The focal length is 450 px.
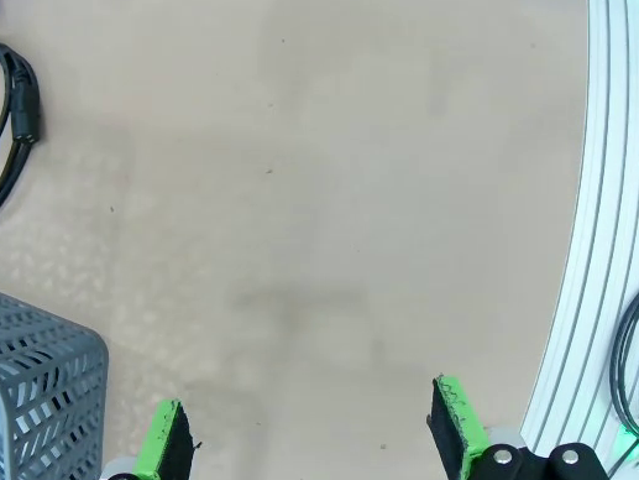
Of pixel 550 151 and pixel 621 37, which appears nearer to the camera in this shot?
pixel 550 151

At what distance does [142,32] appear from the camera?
281 millimetres

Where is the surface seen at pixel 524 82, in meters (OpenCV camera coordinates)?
(0.141, -0.109, 0.274)

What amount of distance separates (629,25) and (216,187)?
51.8 centimetres

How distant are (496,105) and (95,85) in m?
0.280

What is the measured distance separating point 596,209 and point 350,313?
0.324 metres

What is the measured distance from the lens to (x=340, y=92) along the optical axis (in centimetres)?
27.8

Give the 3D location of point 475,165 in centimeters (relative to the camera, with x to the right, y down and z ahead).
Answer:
(10.1, -4.9, 27.7)

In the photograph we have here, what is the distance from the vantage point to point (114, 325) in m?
0.287

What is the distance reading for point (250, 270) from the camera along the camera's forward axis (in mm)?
282

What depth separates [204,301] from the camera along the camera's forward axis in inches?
11.18

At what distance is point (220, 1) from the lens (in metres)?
0.279

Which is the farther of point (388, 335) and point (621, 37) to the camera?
point (621, 37)

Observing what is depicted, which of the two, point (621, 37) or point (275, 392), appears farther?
point (621, 37)

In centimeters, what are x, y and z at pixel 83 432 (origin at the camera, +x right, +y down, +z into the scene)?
(-16.1, 13.0, 25.6)

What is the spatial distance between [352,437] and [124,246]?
203 millimetres

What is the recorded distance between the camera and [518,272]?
0.277 metres

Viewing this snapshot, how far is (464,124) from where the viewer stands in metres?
0.276

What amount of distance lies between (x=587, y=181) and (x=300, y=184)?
33.4 cm

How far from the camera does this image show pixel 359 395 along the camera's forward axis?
0.927 feet

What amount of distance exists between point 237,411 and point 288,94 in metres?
0.213
